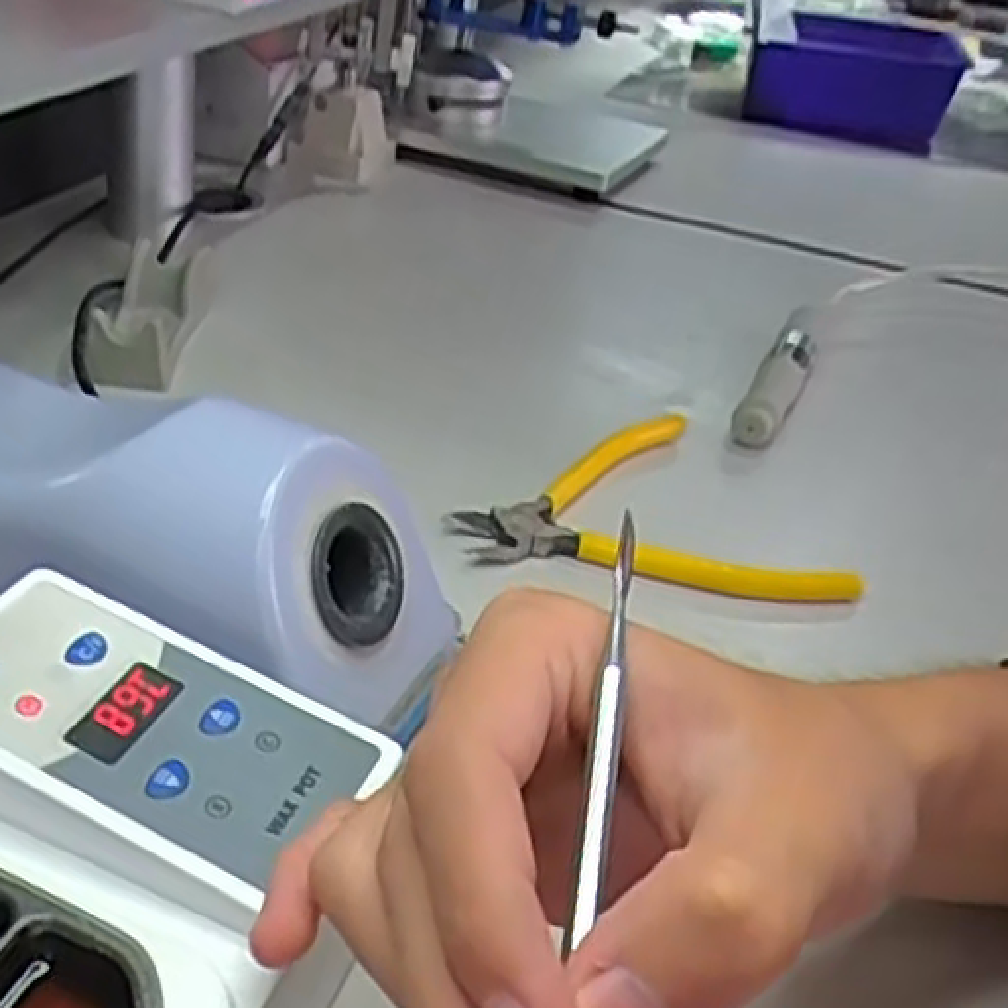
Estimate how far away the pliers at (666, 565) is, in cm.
47.9
